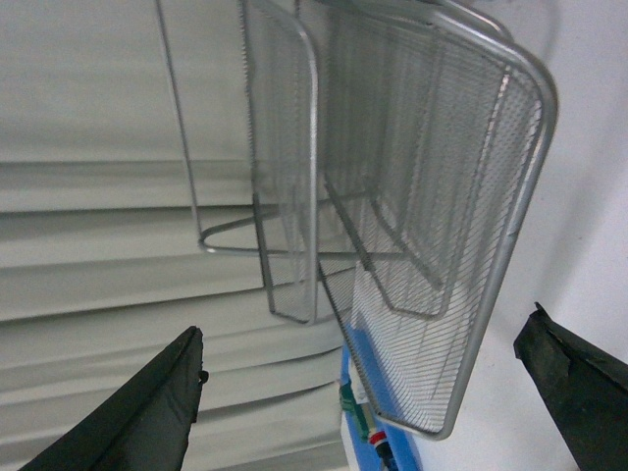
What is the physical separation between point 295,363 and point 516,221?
0.76 m

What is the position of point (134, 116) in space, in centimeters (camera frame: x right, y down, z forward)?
(-23.4, -16.2, 50.6)

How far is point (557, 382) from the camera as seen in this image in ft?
0.29

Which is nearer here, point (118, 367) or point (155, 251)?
point (155, 251)

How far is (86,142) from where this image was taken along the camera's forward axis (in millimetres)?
502

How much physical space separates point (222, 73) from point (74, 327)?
18.03 inches

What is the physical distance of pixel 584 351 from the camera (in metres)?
0.08

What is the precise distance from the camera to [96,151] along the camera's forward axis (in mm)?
510

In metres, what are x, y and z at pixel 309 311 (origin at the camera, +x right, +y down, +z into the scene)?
(-0.004, 0.060, 0.327)

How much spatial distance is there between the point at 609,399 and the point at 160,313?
2.233ft

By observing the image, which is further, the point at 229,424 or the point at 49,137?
the point at 229,424

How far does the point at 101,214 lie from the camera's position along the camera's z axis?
0.55m

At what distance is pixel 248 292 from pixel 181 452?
62.7 centimetres

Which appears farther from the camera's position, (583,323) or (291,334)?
(291,334)

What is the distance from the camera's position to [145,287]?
622 mm

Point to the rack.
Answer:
[422,196]

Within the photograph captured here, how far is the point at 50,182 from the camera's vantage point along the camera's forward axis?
0.50 meters

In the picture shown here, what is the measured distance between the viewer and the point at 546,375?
92 mm
